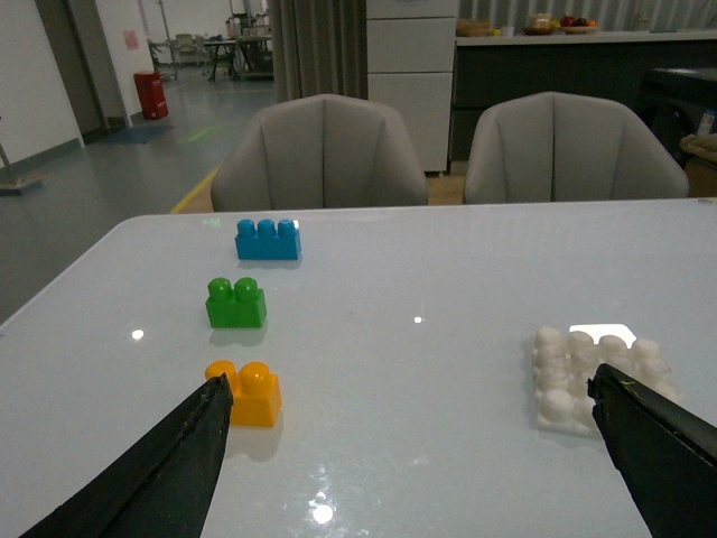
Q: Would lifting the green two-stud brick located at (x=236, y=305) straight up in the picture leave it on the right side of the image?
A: no
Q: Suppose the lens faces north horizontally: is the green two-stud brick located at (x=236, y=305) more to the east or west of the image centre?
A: west
